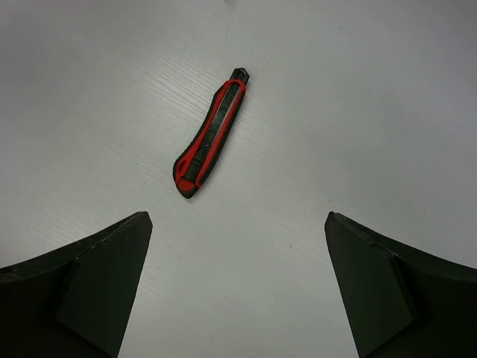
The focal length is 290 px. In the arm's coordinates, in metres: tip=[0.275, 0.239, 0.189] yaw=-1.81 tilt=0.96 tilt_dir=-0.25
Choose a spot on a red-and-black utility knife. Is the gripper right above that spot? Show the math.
Red-and-black utility knife: pixel (194, 165)
Going straight down, the gripper lands at: (236, 214)
Error right in the image ~ -0.045 m
Error up in the image ~ 0.053 m
Image right, in the arm's axes = (cos(yaw), sin(yaw)) = (cos(-1.81), sin(-1.81)) = (-0.237, -0.972)
Image up, in the arm's axes = (-sin(yaw), cos(yaw)) = (0.972, -0.237)
Move = error right * image right + error up * image up = -0.045 * (-0.237, -0.972) + 0.053 * (0.972, -0.237) = (0.062, 0.031) m
Goal = tip + move = (0.275, 0.239) + (0.062, 0.031) = (0.337, 0.270) m
Length of the move = sqrt(0.062**2 + 0.031**2) = 0.069 m
Lined up (within 0.02 m)? 0.069 >= 0.02, so no
